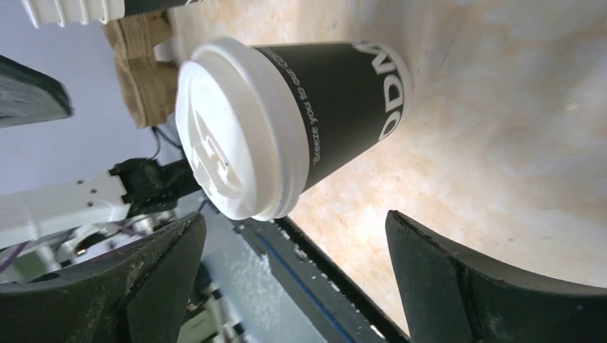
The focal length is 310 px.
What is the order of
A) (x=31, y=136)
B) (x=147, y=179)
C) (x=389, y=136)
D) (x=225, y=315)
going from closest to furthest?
(x=389, y=136) < (x=147, y=179) < (x=31, y=136) < (x=225, y=315)

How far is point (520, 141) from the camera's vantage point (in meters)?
0.152

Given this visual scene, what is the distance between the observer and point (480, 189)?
0.177 metres

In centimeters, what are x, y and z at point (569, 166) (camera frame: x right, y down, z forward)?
(12.2, -0.3, 14.0)

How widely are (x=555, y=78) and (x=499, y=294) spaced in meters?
0.116

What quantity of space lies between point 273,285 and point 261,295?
0.084 metres

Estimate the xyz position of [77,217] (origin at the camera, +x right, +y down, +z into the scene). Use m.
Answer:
(-0.297, 0.058, 0.403)

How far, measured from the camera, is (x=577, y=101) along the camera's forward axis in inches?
5.11

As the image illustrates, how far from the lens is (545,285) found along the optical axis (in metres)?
0.064

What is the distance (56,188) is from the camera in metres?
0.394

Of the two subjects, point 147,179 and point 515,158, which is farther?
point 147,179

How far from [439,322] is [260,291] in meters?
0.518

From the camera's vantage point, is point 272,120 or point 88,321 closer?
point 88,321

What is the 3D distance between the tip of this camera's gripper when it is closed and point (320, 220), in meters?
0.182

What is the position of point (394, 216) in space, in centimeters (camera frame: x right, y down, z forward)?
(4.0, 1.9, 13.8)

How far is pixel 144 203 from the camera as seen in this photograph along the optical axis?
0.466 meters

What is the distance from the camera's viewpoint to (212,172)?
159mm

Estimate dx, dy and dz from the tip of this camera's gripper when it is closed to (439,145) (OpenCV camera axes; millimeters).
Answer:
(87, -38, 39)

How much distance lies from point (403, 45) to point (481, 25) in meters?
0.044

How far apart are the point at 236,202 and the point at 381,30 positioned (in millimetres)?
136

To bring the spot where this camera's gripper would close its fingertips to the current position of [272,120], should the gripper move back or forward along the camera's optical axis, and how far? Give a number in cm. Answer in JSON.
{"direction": "back", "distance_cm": 3.4}

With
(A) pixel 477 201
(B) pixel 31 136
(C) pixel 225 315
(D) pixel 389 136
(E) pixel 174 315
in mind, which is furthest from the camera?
(C) pixel 225 315

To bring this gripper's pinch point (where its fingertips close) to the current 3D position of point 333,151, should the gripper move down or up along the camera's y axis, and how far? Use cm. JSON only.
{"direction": "up", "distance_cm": 3.1}

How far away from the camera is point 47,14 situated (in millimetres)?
235

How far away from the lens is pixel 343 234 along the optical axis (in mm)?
305

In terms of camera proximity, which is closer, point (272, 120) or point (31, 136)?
point (272, 120)

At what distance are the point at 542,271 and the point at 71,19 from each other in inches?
14.77
